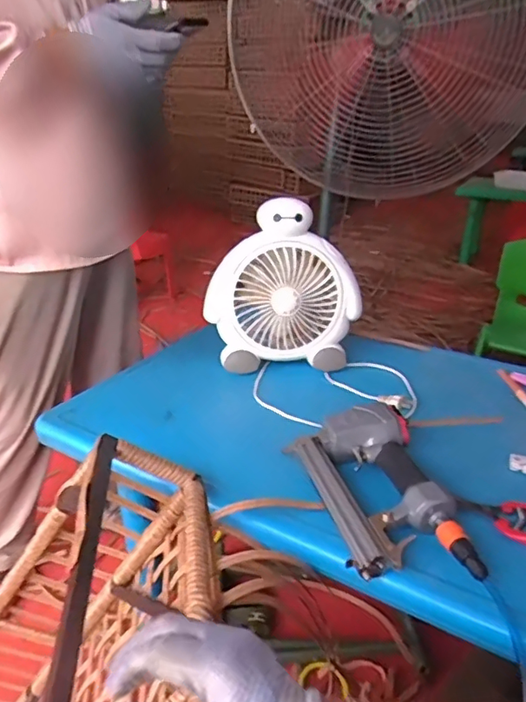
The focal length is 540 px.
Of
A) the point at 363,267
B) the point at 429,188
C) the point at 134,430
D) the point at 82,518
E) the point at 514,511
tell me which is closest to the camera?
the point at 82,518

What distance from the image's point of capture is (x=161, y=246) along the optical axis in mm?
2381

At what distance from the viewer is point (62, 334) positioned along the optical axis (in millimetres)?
882

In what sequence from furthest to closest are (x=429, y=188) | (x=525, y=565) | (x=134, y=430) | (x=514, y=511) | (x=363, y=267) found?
(x=363, y=267), (x=429, y=188), (x=134, y=430), (x=514, y=511), (x=525, y=565)

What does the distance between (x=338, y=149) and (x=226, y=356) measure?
0.766m

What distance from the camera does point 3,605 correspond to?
0.672m

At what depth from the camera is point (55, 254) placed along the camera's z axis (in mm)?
801

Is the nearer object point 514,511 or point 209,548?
point 209,548

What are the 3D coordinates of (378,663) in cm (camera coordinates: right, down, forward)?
(20.9, 56.3, 96.9)

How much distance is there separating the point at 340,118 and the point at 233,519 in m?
1.089

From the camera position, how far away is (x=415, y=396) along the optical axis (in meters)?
0.863

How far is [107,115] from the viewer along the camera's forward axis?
764 millimetres

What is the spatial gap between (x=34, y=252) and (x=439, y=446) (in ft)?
2.093

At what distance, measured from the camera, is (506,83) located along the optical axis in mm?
1308

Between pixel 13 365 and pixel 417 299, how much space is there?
80.66 inches

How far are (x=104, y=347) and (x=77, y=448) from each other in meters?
0.273

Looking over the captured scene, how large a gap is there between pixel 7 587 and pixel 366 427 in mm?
495

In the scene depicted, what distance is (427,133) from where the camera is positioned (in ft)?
4.271

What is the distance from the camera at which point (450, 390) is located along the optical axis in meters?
0.869

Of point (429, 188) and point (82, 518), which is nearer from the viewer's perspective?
point (82, 518)

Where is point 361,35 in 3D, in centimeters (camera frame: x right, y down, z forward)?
(22.4, -71.6, 121.9)

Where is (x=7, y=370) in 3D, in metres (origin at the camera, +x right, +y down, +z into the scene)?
(-0.406, 0.031, 0.853)
